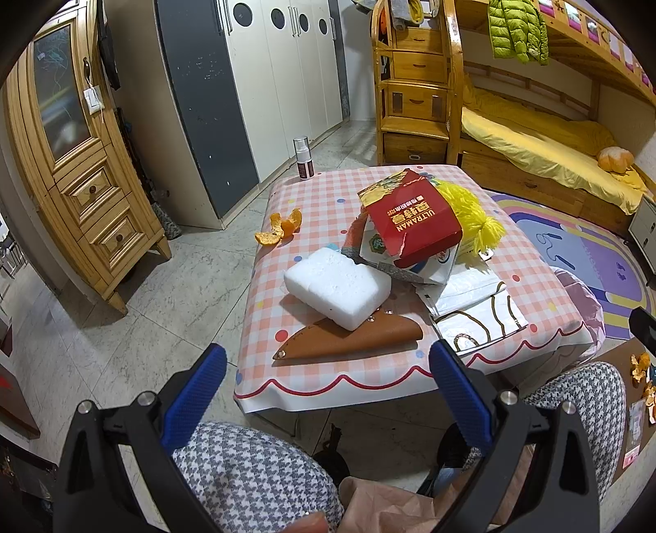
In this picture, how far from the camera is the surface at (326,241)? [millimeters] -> 372mm
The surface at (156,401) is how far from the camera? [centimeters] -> 6.2cm
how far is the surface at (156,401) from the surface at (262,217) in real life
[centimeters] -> 125.0cm
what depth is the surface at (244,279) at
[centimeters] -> 95.1cm
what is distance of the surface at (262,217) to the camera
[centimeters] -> 123.2cm
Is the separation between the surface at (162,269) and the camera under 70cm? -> No
